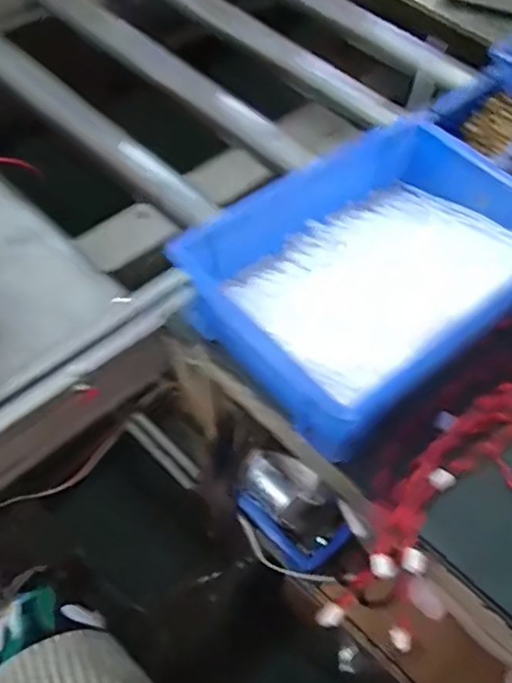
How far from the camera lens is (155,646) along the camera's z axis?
110.4 cm

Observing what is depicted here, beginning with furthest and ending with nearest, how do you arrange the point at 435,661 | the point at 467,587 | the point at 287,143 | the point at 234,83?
the point at 234,83, the point at 287,143, the point at 435,661, the point at 467,587

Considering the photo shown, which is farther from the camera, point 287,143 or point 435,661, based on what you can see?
point 287,143

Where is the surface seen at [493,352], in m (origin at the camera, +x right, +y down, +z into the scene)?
(0.212, 0.010, 0.534)

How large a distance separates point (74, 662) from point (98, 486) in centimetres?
69.6

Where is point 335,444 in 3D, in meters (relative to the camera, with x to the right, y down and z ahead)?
(0.061, 0.080, 0.466)

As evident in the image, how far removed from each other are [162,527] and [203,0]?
1.027m

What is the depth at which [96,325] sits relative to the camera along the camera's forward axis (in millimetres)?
571

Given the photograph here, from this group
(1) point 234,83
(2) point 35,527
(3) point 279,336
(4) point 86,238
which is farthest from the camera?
(1) point 234,83

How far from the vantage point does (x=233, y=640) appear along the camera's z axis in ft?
3.548

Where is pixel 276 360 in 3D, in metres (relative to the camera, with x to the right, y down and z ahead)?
(0.017, 0.015, 0.475)

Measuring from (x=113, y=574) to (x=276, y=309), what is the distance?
2.792 feet

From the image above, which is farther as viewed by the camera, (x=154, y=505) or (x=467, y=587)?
(x=154, y=505)

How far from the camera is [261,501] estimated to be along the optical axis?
2.515 ft

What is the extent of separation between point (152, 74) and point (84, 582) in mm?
905

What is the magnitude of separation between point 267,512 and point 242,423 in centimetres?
12.4

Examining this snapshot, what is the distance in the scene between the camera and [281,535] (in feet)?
2.522

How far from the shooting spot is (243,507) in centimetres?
77.1

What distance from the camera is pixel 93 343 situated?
558mm

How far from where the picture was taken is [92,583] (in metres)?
1.157

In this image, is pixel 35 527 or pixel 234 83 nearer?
pixel 35 527

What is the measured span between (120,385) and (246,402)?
0.130 meters

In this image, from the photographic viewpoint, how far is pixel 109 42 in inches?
36.62
